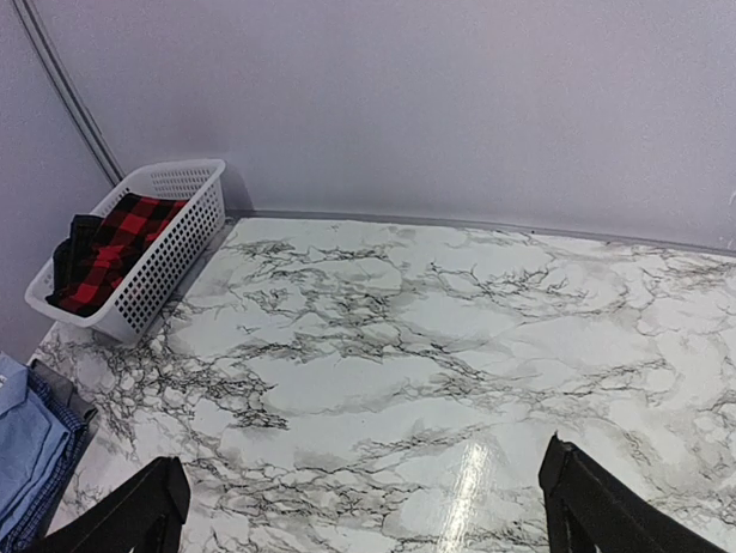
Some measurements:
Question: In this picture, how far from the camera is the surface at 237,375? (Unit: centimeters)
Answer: Close to 45.9 centimeters.

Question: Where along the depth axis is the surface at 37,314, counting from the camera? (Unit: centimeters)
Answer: Roughly 62.0 centimeters from the viewpoint.

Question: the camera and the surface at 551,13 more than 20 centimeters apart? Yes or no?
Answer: Yes

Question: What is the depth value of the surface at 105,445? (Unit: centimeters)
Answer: Close to 41.7 centimeters.

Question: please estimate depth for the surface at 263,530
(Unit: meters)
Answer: It's 0.327 meters away.

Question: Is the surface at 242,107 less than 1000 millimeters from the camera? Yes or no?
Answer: Yes

